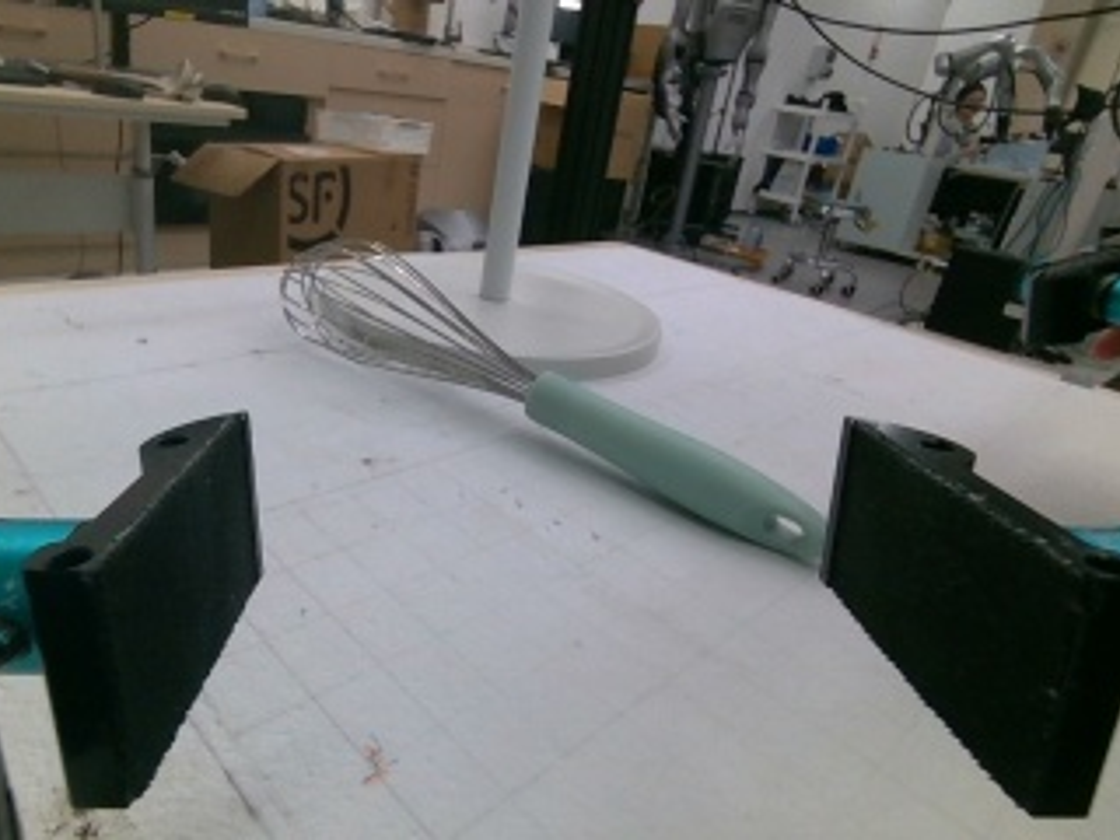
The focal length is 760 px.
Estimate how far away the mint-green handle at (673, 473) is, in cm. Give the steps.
Actual size ≈ 2.3 cm
Edges: (662, 496), (690, 440)
Size in pixels = √((690 − 662)² + (496 − 440)²) = 63 px
Depth = focal length × actual size / size in pixels = 760 × 2.3 / 63 = 27.7 cm
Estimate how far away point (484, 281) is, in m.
0.470
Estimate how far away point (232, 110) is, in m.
1.531
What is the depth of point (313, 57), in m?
2.571
